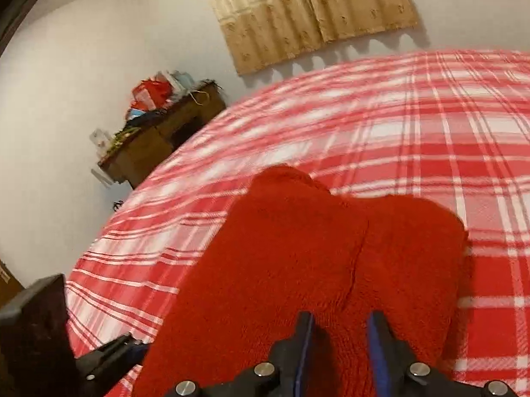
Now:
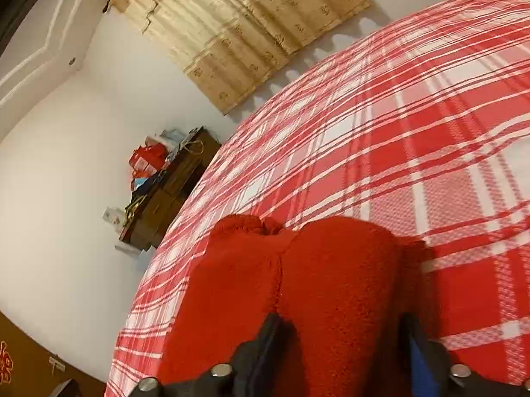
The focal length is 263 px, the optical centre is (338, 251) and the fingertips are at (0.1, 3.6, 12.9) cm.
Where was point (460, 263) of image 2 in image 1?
[487, 253]
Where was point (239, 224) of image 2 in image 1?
[296, 175]
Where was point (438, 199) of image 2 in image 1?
[474, 210]
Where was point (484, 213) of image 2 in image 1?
[504, 228]
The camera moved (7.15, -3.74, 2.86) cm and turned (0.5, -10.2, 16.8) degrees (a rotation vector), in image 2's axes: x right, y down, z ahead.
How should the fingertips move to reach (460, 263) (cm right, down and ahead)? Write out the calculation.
In image 1: (487, 253)
Lens distortion: too large to triangulate
Estimated depth ≈ 11.7 cm
Right of the camera ≈ 5.9 cm
Down from the camera ≈ 0.5 cm
Offset = (right, down, depth) − fingertips = (5.9, 0.5, 11.7) − (0.1, 3.6, 12.9) = (5.8, -3.1, -1.2) cm
Would the fingertips close on that exact spot? no
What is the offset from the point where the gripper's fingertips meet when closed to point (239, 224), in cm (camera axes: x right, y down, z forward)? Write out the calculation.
In image 1: (296, 175)
Lens distortion: small
Corrected for the turn = (296, 175) rotated by (-0.5, 10.2, -16.8) degrees = (323, 187)
Disparity in x = 323 − 239 = 84 px
Pixels from centre = 323 − 338 = -15 px
Depth = (focal length × move right − pixels from centre × move ahead) / disparity = (263 × 7.15 − (-15) × 2.86) / 84 = (1880.45 − (-42.9)) / 84 = 1923.35 / 84 = 22.9 cm
Right of the camera ≈ -9.0 cm
Down from the camera ≈ -2.5 cm
Offset = (right, down, depth) − fingertips = (-9.0, -2.5, 22.9) − (0.1, 3.6, 12.9) = (-9.1, -6.1, 10.0) cm
Would the fingertips close on that exact spot? no
